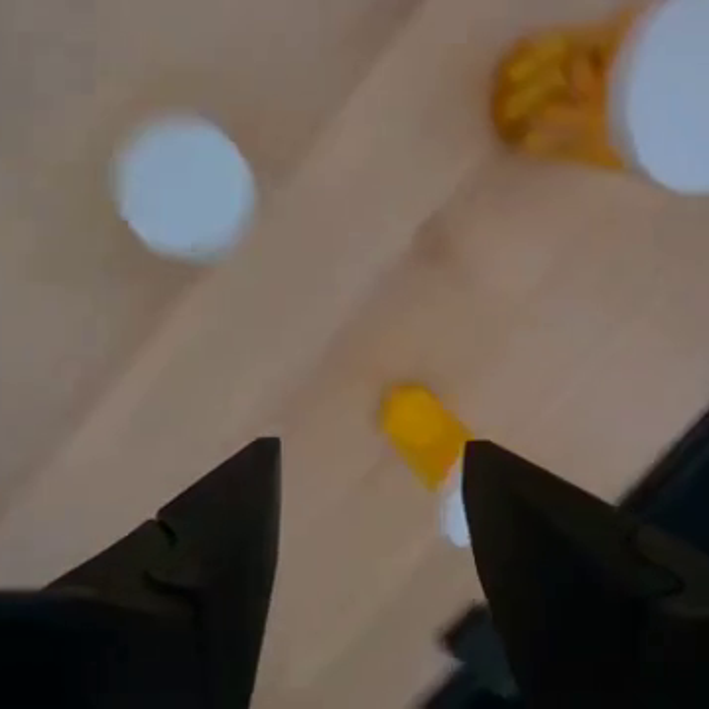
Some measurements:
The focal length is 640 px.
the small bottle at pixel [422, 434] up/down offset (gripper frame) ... Down 40 mm
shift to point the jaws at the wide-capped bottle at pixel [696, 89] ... Right 75 mm and up 64 mm
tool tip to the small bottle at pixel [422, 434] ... 106 mm
